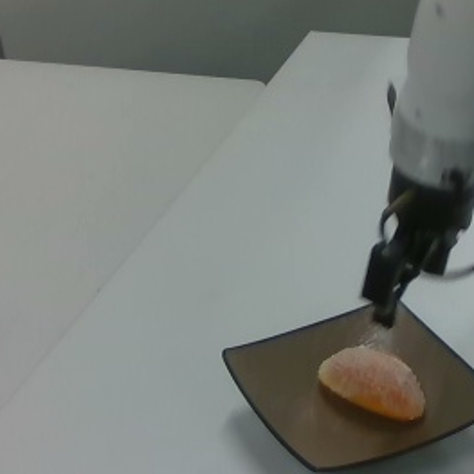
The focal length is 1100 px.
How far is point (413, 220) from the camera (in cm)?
92.8
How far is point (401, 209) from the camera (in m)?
0.93
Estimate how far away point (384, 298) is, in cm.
95.2
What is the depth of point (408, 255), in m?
0.95
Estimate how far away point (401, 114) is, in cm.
87.3
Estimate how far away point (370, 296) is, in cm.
96.4
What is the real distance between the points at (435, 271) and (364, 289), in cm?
12.9
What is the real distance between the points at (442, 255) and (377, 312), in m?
0.10
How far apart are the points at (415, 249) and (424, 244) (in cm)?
1.3
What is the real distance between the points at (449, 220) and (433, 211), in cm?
1.9
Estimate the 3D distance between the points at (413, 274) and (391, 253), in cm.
4.5
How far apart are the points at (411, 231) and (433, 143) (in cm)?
10.0
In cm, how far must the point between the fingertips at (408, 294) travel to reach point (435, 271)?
4.3
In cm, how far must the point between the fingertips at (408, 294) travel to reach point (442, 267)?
4.5
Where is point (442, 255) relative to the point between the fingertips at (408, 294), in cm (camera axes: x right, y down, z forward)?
3.3, -3.8, 0.2
